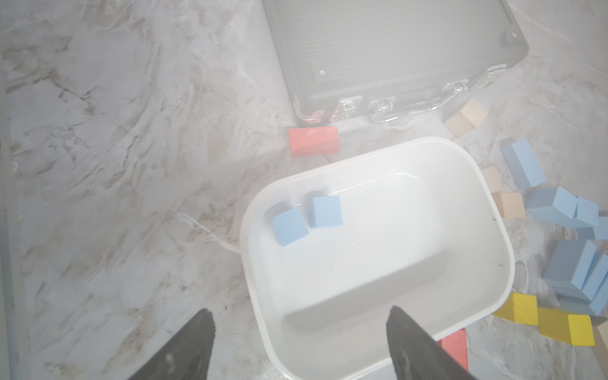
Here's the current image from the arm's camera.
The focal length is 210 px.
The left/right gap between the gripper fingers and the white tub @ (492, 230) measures 0.193 m right.
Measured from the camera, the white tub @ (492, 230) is 0.213 m away.
